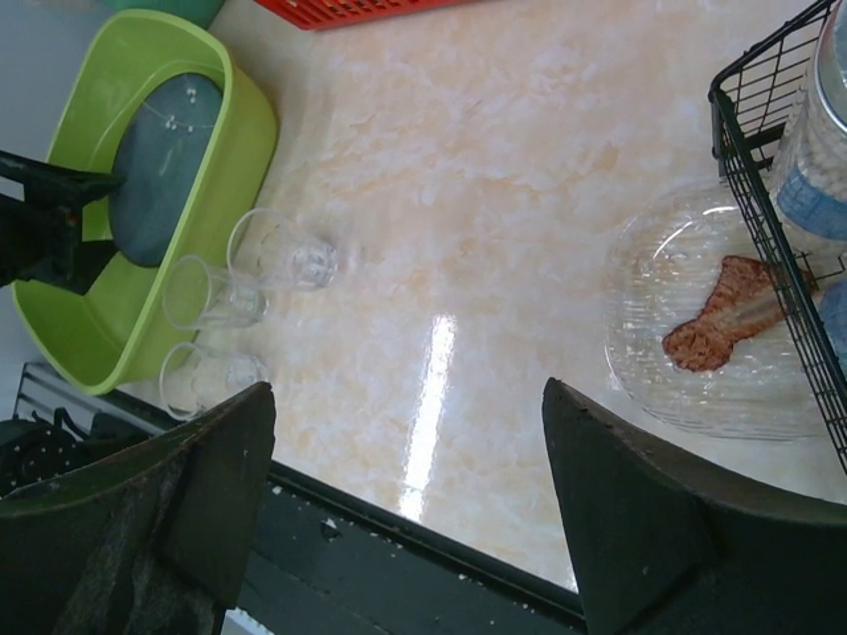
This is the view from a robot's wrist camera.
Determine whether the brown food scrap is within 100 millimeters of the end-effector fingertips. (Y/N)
N.

